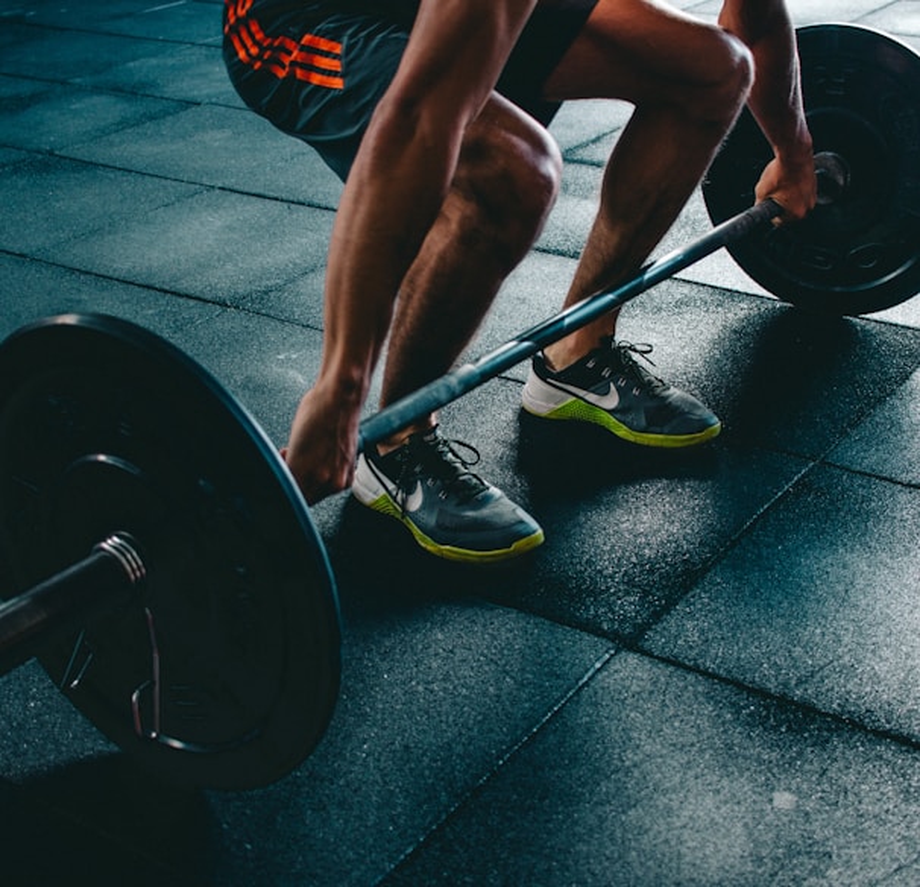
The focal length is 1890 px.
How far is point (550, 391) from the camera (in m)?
2.583
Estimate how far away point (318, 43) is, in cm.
221.6
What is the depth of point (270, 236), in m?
3.443
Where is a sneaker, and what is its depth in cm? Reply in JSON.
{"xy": [618, 398], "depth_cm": 253.9}
